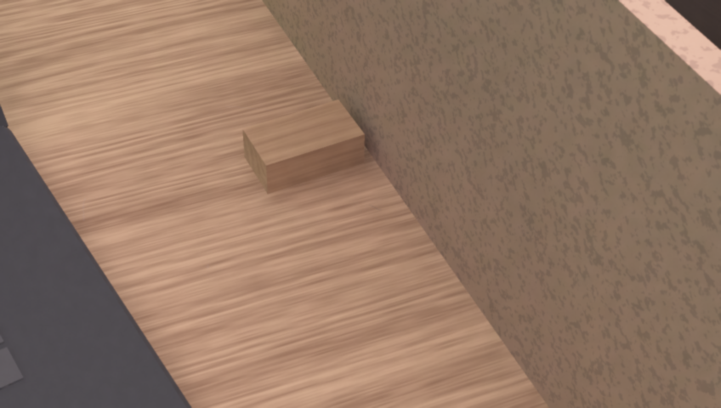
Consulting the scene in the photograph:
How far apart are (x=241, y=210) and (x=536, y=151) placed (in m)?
0.16

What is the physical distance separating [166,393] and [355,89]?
0.17 metres

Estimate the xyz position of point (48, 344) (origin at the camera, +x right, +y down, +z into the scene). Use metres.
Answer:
(-0.112, 0.051, 0.415)

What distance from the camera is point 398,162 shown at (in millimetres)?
480

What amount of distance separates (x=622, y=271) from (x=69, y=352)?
0.653 ft

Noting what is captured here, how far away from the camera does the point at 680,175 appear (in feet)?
0.97

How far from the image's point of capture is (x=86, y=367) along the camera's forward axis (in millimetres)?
408

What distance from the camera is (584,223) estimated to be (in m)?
0.35

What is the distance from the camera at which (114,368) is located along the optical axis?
408 millimetres

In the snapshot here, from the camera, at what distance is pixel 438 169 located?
1.453 feet

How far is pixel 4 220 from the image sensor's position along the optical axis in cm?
45.9

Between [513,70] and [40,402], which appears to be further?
[40,402]

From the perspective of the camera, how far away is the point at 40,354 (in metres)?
0.41

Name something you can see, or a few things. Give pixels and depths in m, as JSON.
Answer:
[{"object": "block", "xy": [303, 146], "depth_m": 0.486}]

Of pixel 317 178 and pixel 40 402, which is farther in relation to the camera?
pixel 317 178

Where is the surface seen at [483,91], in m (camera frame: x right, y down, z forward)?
(0.041, -0.038, 0.387)

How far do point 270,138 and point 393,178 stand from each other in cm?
5.5

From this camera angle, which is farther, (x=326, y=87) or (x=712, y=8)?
(x=326, y=87)
